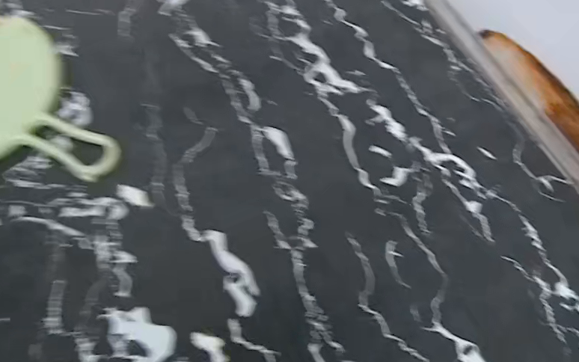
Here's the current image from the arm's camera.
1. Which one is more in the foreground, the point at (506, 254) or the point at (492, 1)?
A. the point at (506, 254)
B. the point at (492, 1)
A
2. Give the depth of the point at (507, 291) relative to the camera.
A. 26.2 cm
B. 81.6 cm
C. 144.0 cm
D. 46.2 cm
A
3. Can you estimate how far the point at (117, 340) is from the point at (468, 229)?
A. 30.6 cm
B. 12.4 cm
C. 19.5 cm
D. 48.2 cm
C
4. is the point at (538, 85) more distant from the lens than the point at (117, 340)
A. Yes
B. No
A
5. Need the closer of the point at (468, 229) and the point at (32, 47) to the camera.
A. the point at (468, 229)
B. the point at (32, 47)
A
